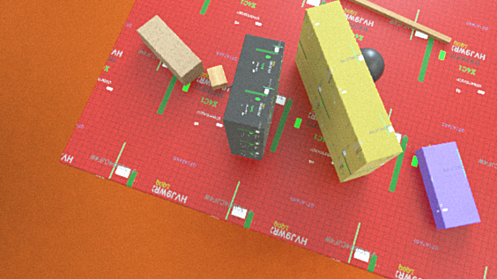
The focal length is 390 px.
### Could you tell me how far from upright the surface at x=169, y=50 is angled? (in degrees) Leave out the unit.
90

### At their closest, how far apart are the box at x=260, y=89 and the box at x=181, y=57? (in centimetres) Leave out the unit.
7.6

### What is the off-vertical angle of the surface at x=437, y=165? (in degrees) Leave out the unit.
90

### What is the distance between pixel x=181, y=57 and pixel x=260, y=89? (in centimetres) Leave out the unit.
20.5

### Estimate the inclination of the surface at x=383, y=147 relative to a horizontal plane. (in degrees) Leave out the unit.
0

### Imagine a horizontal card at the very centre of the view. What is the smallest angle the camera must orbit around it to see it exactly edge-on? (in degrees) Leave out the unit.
75

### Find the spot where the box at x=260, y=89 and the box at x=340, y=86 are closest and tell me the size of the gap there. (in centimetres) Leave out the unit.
4.5

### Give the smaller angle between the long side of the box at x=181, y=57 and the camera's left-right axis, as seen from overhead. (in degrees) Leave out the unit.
48

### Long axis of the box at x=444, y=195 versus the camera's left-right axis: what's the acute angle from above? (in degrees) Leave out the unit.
80

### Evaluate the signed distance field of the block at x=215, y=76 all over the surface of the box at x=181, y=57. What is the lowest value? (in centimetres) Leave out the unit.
0.6

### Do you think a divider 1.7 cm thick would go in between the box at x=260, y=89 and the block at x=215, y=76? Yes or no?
Yes.

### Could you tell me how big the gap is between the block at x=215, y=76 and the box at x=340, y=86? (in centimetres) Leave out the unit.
11.6

